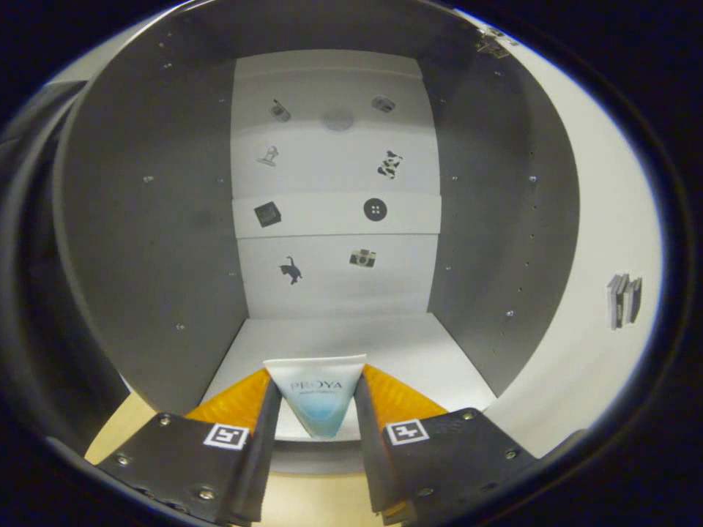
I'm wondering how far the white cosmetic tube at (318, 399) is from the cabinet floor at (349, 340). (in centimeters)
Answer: Estimated: 24.5 cm.
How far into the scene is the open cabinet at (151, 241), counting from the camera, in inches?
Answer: 6.0 in from the camera.
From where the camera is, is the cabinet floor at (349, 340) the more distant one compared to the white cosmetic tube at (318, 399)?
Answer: yes
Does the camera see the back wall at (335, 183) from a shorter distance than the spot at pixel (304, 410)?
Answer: no
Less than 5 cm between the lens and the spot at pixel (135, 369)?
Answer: no
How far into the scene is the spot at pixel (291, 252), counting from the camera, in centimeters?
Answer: 38.6 cm.
